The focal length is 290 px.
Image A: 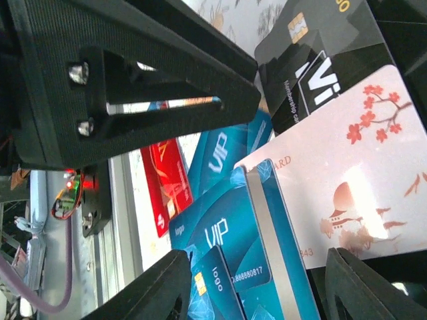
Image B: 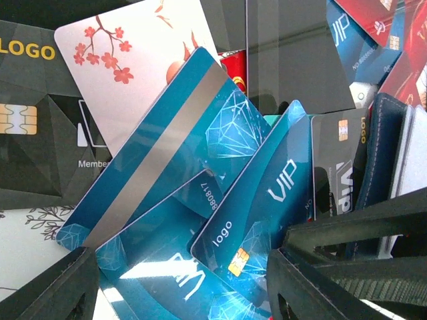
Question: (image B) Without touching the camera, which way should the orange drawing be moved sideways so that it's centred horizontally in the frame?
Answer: Right

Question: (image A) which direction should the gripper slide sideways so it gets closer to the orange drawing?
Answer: Right

